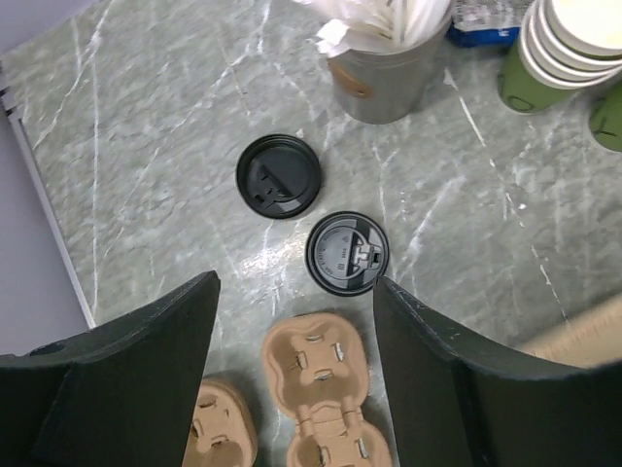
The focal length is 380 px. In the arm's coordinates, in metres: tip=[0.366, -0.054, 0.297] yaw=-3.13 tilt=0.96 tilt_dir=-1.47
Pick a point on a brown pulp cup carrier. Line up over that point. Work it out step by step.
Brown pulp cup carrier: at (316, 370)
Spot straight below the gripper: (337, 271)
Offset right in the picture ≈ -0.023 m
Offset up in the picture ≈ -0.111 m
Picture right, in the arm's axes = (cos(yaw), sin(yaw)) = (cos(-3.13), sin(-3.13)) = (-1.000, -0.012)
Picture up, in the arm's axes = (-sin(yaw), cos(yaw)) = (0.012, -1.000)
Move = offset right × picture right + offset up × picture up = -0.023 × (-1.000, -0.012) + (-0.111) × (0.012, -1.000) = (0.022, 0.111) m
New position = tip + move = (0.366, -0.054) + (0.022, 0.111) = (0.388, 0.057) m
Distance to move = √(0.022² + 0.111²) = 0.113 m
Lined up already (within 0.02 m)? 0.113 ≥ 0.02, so no
